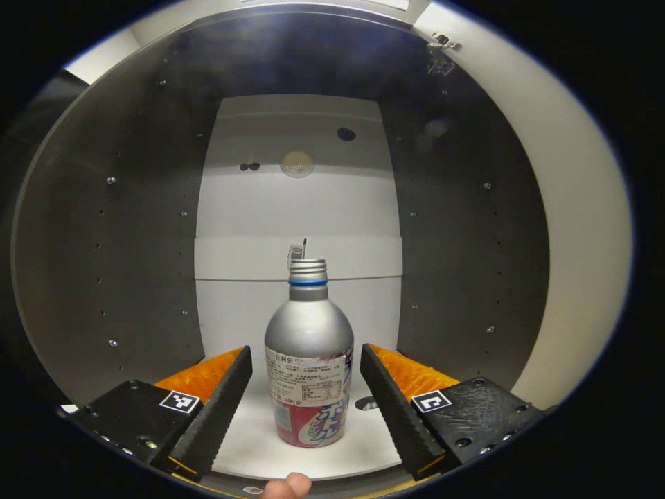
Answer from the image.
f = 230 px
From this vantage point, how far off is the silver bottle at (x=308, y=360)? 0.110 m
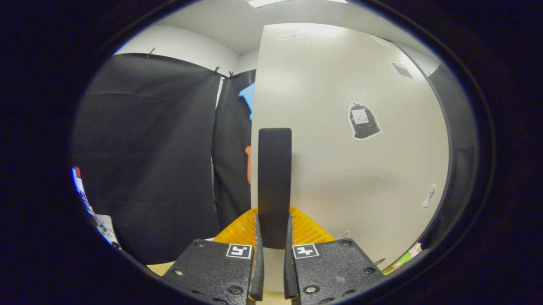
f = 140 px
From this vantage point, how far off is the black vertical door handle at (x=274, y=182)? 0.129 m
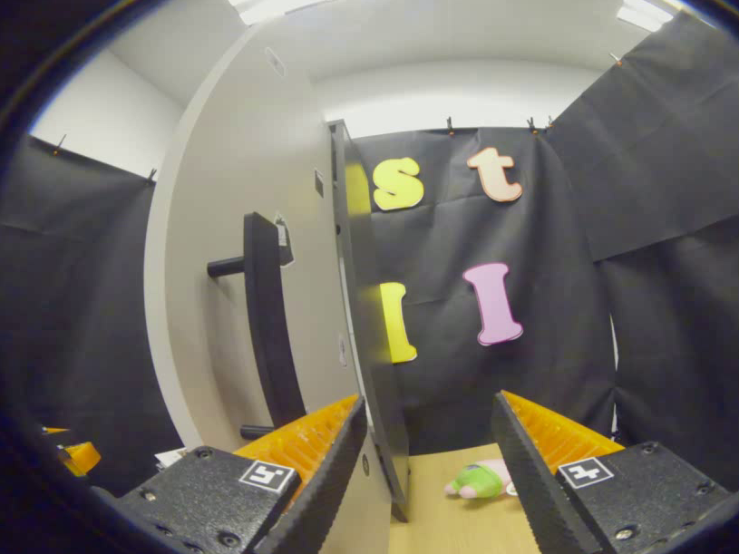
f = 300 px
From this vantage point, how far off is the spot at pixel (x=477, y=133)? 1.016 m
